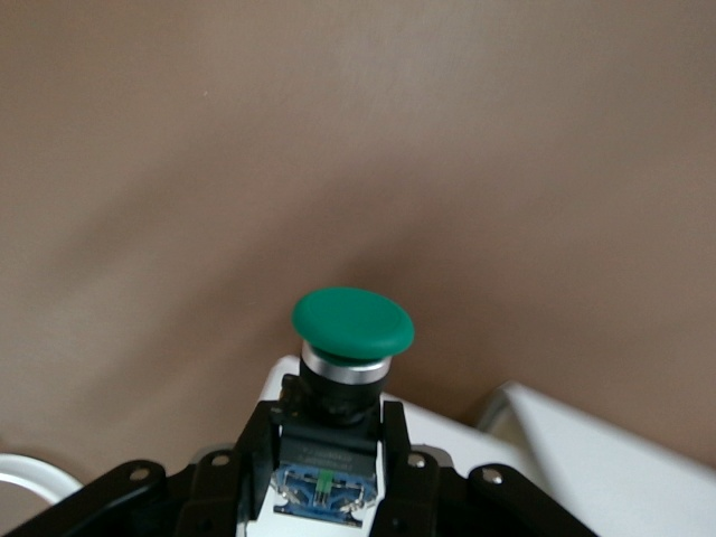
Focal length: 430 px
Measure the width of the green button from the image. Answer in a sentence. Measured across, the green button comes to 3.8 centimetres.
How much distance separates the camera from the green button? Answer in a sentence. The range from the camera to the green button is 13.3 centimetres.
